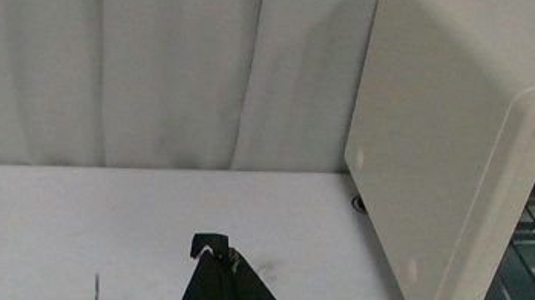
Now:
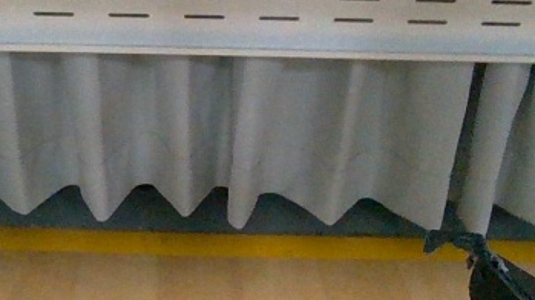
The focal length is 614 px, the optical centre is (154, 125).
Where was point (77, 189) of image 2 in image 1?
hidden
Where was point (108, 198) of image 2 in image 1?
hidden
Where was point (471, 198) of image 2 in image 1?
hidden
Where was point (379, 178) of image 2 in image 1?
hidden
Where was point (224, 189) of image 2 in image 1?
hidden
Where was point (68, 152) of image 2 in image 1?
hidden
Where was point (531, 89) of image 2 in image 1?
hidden
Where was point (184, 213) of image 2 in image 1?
hidden
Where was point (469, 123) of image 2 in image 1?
hidden
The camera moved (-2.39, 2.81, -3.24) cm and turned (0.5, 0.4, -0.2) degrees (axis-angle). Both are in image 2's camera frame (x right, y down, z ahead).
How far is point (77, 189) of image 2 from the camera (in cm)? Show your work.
In image 1: hidden, so can't triangulate
Estimated depth ~ 98.4 cm
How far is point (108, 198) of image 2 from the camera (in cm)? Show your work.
In image 1: hidden, so can't triangulate
Estimated depth ~ 89.3 cm
